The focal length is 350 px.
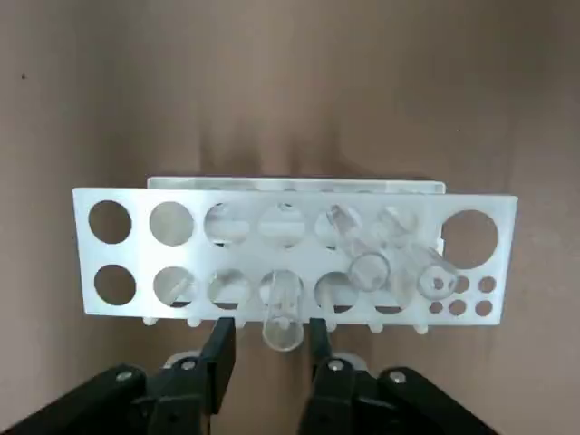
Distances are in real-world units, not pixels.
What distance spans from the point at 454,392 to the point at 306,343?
135mm

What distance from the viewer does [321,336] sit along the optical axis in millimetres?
130

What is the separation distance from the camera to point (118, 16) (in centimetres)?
24.9

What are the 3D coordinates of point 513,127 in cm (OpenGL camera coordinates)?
(16.3, 7.0, -25.6)

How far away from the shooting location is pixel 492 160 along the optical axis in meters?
0.261

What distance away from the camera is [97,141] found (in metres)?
0.267

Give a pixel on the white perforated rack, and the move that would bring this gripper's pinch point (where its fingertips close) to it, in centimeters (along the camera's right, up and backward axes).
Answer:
[200,249], offset (-3.8, 3.7, -2.4)

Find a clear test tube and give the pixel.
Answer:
(283, 313)

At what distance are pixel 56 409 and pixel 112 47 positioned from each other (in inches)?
9.86

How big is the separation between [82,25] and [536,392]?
1.517 feet

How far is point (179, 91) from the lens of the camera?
25.8 centimetres

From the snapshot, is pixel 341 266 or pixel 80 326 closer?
pixel 341 266

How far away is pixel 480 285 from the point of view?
0.600 feet

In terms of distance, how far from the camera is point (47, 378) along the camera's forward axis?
0.308 metres

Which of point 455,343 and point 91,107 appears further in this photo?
point 455,343

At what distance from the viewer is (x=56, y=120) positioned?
26.5cm

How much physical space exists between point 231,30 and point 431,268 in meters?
0.210

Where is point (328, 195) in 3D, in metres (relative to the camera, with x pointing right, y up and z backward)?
(0.018, 0.013, -0.174)

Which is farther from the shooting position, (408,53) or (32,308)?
(32,308)
